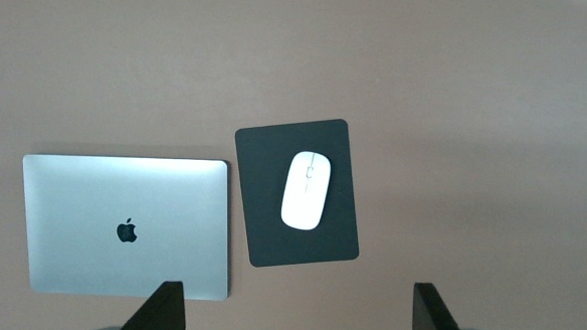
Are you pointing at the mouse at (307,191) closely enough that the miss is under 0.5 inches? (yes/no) No.
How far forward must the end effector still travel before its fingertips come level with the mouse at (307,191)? For the fingertips to be even with the mouse at (307,191), the arm must advance 38.3 centimeters.
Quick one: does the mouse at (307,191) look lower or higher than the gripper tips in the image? In the image, the mouse at (307,191) appears higher than the gripper tips.
